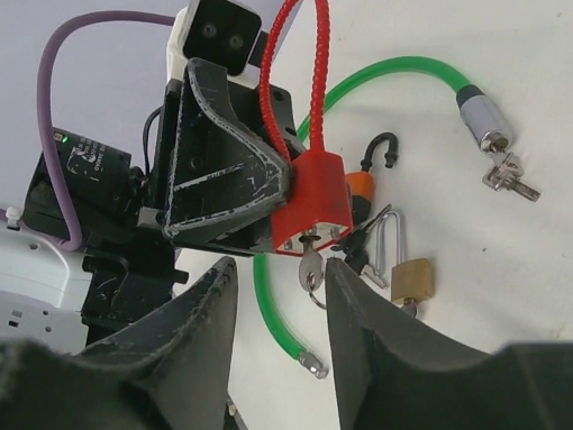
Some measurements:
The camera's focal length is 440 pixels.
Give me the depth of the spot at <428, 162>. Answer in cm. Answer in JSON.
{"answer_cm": 33.9}

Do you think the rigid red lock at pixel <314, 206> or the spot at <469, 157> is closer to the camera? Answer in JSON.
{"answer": "rigid red lock at pixel <314, 206>"}

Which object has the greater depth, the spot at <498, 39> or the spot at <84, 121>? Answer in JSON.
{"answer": "spot at <84, 121>"}

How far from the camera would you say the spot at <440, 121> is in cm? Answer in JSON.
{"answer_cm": 34.4}

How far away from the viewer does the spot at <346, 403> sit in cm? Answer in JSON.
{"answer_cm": 9.7}

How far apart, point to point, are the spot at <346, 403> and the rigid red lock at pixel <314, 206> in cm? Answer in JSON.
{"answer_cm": 7.2}

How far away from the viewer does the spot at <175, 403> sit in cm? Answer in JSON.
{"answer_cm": 6.3}

